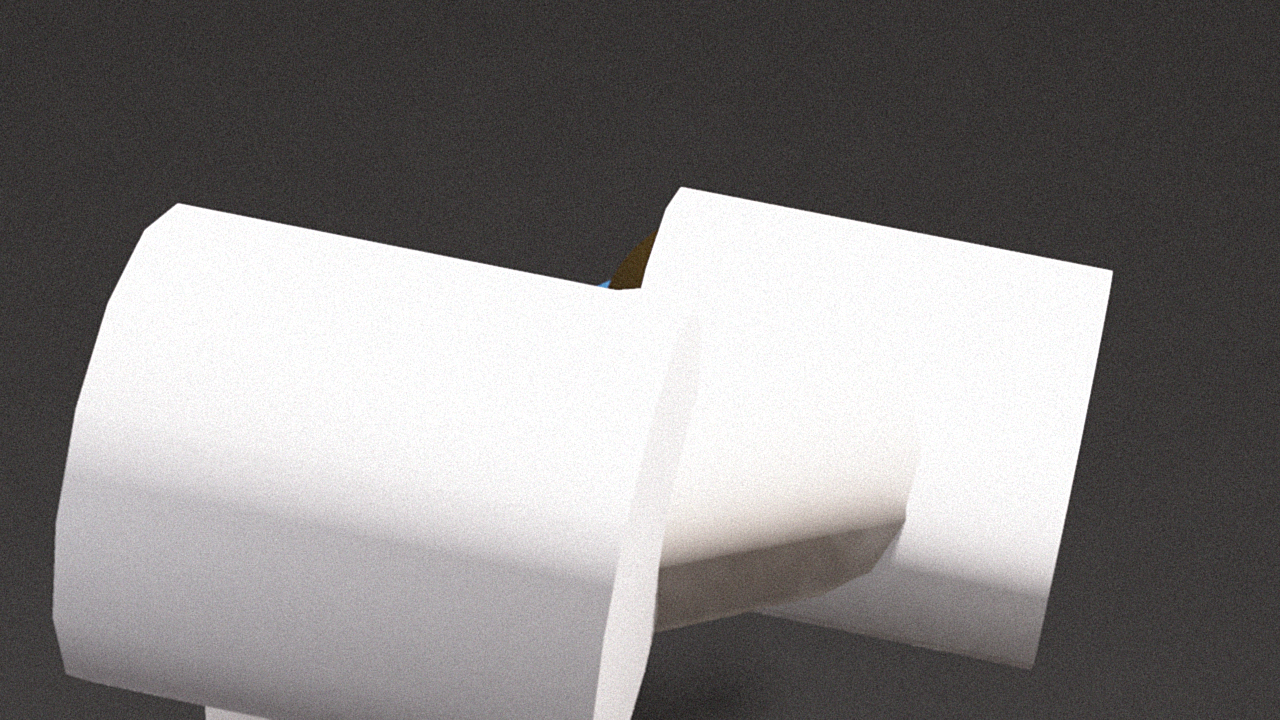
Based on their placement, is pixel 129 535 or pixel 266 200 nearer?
pixel 129 535

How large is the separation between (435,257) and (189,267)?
0.057 metres

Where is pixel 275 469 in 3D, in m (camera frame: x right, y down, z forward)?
(-0.076, 0.023, 0.740)

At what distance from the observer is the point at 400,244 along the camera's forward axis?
173.5 cm

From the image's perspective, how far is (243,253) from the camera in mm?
768

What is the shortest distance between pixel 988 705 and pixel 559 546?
2.719 ft

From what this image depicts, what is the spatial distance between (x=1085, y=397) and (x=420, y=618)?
236 millimetres

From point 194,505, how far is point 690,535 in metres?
0.133

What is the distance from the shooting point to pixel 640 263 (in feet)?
3.601

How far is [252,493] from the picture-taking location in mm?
741

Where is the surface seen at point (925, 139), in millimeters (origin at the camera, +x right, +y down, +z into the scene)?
(147, -113, 1823)

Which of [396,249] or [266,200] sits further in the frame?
[266,200]

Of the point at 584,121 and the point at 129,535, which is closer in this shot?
the point at 129,535

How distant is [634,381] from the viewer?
2.450ft

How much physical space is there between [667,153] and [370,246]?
1020mm

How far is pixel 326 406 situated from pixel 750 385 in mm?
141

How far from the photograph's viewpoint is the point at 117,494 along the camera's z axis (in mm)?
745

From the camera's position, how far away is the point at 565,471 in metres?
0.736

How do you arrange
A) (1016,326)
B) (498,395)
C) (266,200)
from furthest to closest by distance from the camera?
(266,200), (1016,326), (498,395)

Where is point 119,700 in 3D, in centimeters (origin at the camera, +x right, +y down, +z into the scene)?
(-22.1, 14.5, 150.6)

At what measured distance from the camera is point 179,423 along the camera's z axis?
743 millimetres

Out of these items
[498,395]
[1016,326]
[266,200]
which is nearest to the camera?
[498,395]

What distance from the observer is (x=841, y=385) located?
2.891 feet
